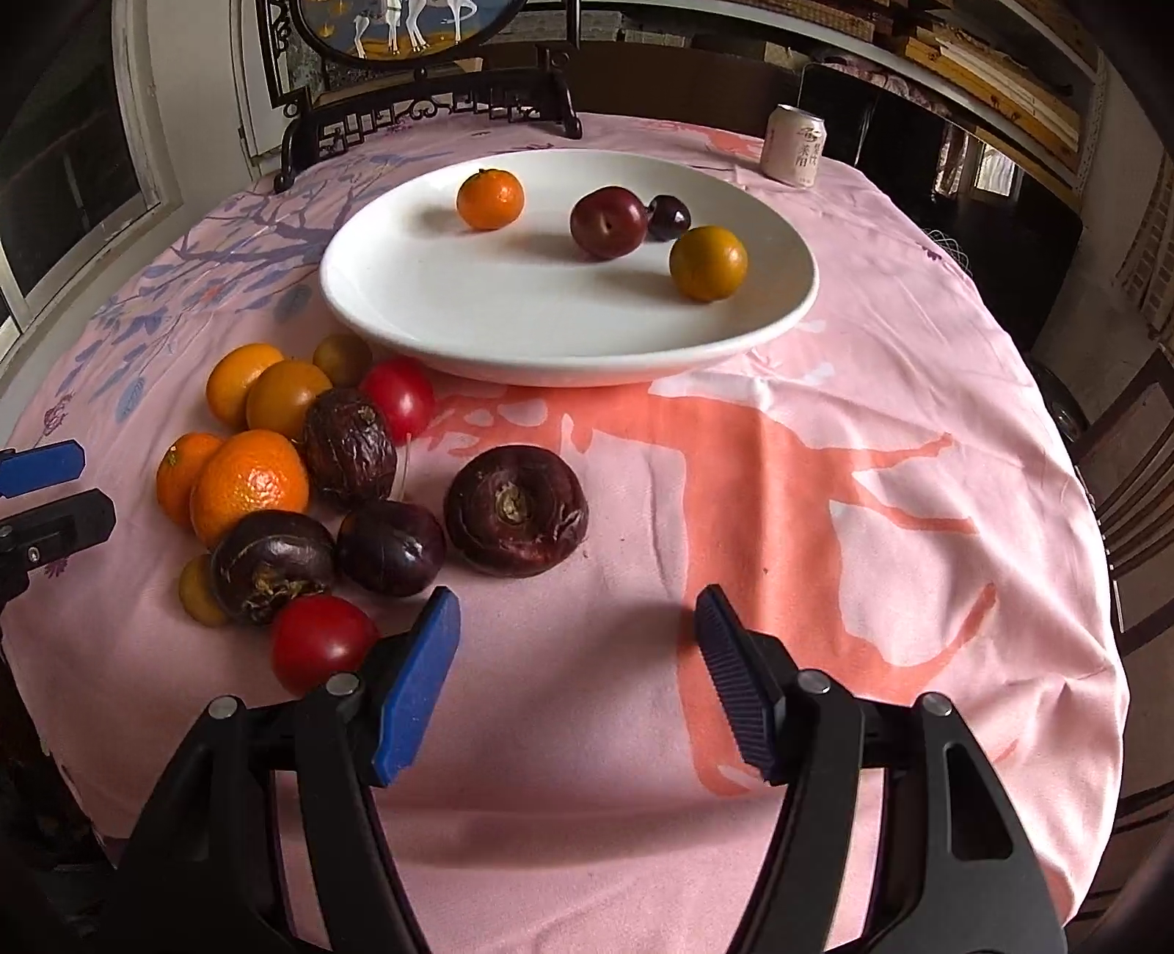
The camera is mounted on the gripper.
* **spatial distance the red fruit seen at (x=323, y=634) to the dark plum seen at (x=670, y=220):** 25.2 cm.
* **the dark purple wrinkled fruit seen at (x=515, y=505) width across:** 3.9 cm.
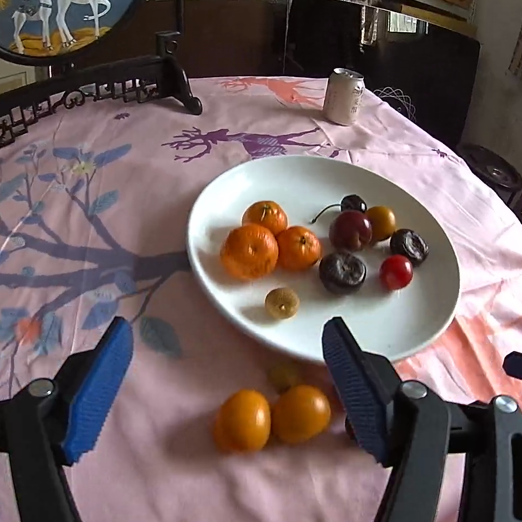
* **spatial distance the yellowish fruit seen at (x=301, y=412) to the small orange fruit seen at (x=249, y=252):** 12.7 cm.
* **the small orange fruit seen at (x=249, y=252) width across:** 4.6 cm.
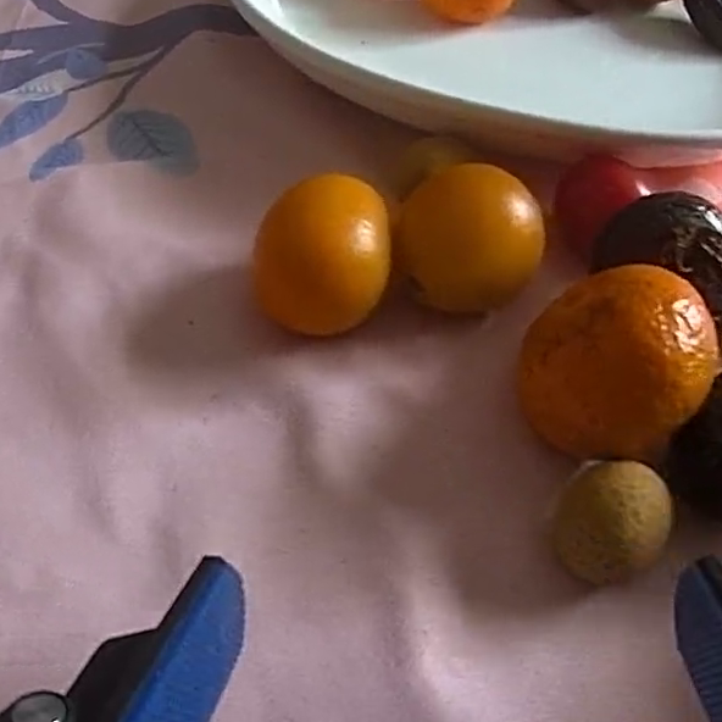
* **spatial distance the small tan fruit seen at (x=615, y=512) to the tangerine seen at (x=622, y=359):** 3.0 cm.
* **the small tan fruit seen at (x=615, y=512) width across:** 2.4 cm.
